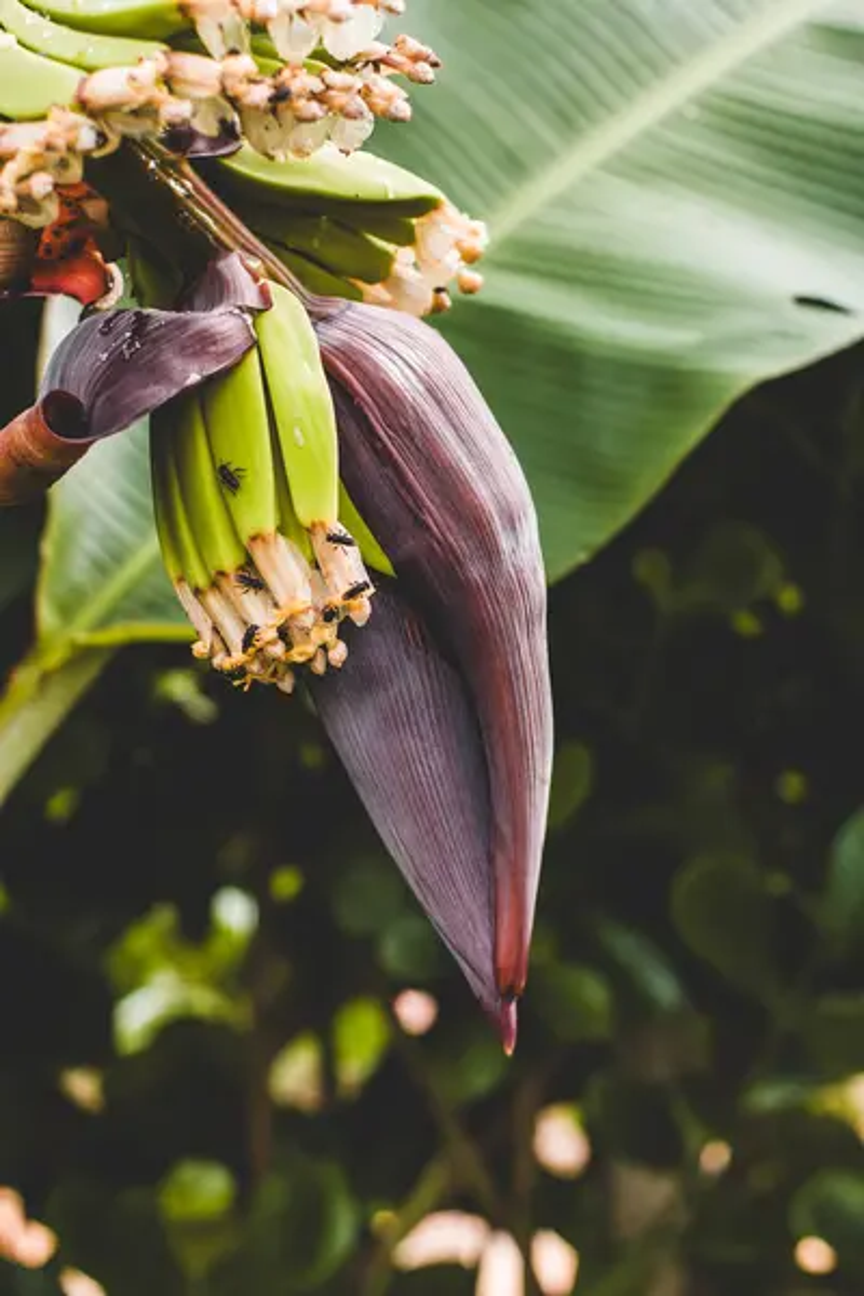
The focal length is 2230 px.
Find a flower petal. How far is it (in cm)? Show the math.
Position in the image: (454, 569)
Opposite edges: (389, 316), (519, 990)
Apparent size = sqrt((519 - 389)^2 + (990 - 316)^2) = 686 px
Physical size: about 22.7 cm
Distance = focal length * physical size / apparent size = 2230 * 22.7 / 686 = 73.8 cm
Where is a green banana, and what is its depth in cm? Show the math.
Position in the image: (301, 407)
Opposite edges: (277, 284), (322, 523)
Apparent size = sqrt((322 - 277)^2 + (523 - 284)^2) = 243 px
Physical size: about 8.0 cm
Distance = focal length * physical size / apparent size = 2230 * 8.0 / 243 = 73.4 cm
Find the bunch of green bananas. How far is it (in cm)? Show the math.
Position in the image: (264, 510)
Opposite edges: (273, 286), (281, 687)
Apparent size = sqrt((281 - 273)^2 + (687 - 286)^2) = 401 px
Physical size: about 13.3 cm
Distance = focal length * physical size / apparent size = 2230 * 13.3 / 401 = 74.0 cm
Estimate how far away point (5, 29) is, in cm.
76.6
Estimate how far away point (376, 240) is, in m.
0.816
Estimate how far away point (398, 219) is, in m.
0.811
